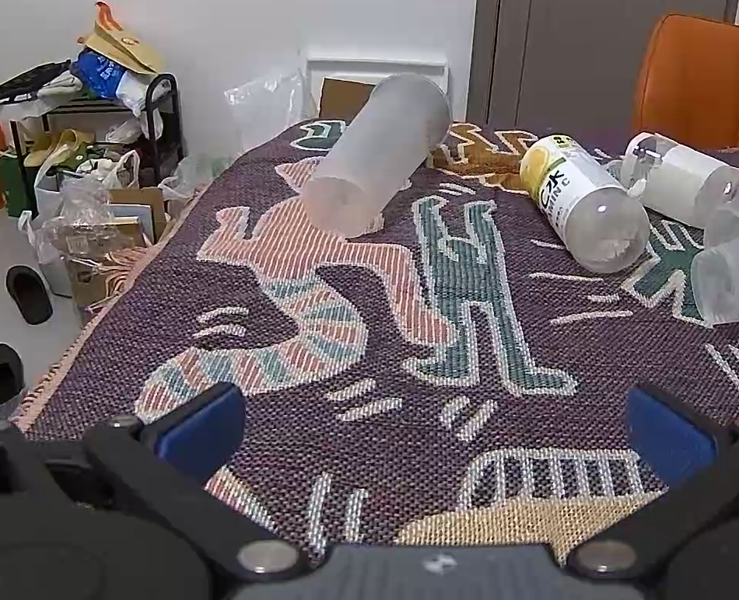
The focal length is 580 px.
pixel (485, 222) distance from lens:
17 inches
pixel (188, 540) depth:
3 inches
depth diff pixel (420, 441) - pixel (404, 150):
-8 inches
